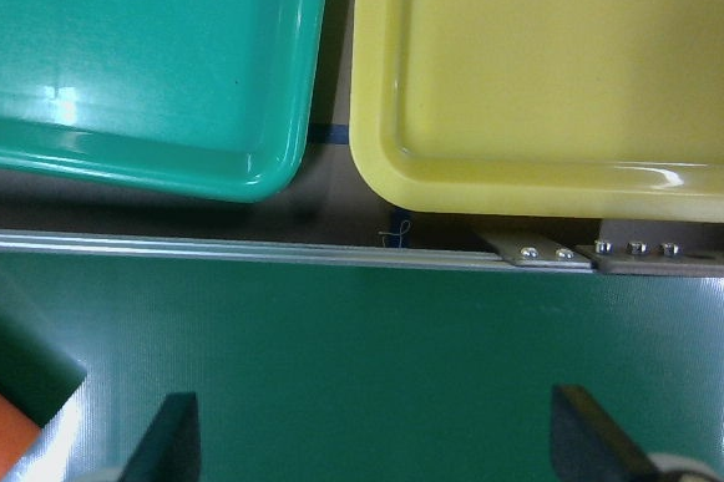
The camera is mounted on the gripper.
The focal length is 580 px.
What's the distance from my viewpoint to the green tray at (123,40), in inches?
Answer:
Depth: 11.1 inches.
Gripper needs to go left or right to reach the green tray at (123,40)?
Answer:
Should be left.
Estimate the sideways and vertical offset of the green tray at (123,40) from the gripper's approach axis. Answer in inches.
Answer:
Move the gripper 4.4 inches to the left and 4.6 inches up.
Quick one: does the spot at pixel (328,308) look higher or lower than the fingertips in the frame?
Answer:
The spot at pixel (328,308) is higher in the frame.
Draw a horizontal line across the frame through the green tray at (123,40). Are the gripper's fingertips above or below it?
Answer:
The gripper's fingertips appear below the green tray at (123,40) in the frame.
